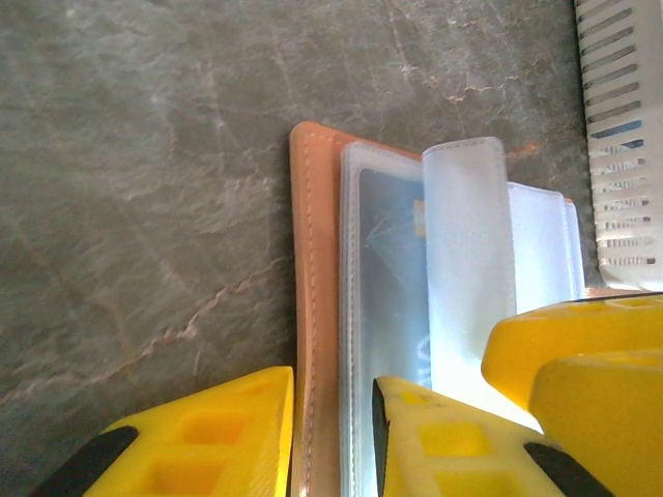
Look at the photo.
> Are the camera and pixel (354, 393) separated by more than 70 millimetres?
yes
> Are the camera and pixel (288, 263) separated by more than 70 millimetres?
yes
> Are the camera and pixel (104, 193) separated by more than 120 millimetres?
no
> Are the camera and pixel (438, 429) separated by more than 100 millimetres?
no
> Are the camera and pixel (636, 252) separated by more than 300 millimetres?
no
